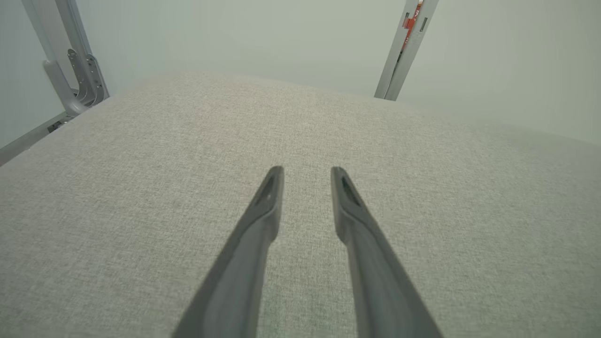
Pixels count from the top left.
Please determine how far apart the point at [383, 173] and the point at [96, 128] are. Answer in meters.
approx. 0.338 m
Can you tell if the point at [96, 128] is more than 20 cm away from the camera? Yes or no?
yes
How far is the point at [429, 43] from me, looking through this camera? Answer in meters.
approx. 0.643 m
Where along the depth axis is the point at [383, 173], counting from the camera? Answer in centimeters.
approx. 25.1 cm
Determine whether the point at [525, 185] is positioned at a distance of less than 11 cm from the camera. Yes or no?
no
